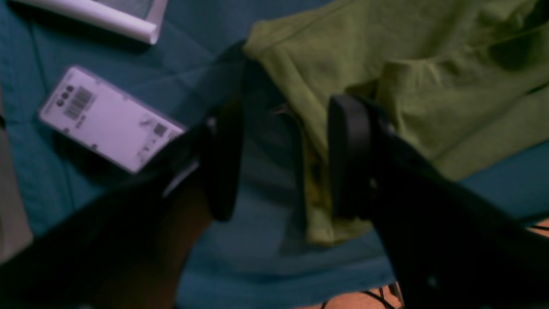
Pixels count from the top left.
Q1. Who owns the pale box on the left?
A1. The photo can't tell us that.

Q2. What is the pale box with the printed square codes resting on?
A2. A blue cloth-like surface.

Q3. What is the distance between the surface at <241, 262> and the barcode at pixel <79, 102>, measured point to point? (Unit: cm)
A3. 17.0 cm.

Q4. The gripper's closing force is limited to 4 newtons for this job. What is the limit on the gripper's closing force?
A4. The closing force is limited to 4 newtons.

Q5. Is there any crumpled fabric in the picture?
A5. Yes, there is a crumpled piece of fabric.

